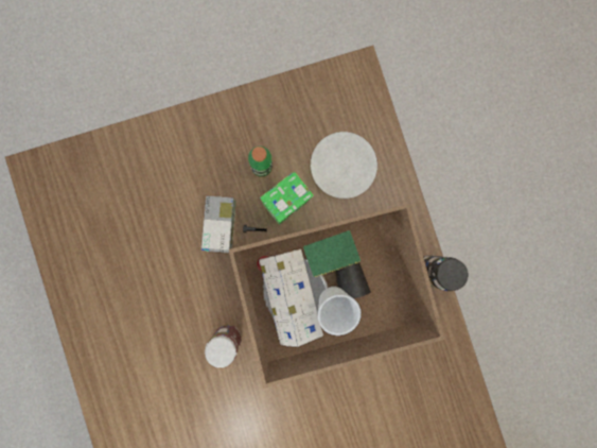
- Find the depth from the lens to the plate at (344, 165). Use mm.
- 1113 mm.
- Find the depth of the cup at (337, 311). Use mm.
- 979 mm.
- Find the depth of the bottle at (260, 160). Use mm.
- 952 mm.
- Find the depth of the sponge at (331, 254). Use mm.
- 951 mm.
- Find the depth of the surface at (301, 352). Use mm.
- 1090 mm.
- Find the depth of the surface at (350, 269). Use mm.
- 1032 mm.
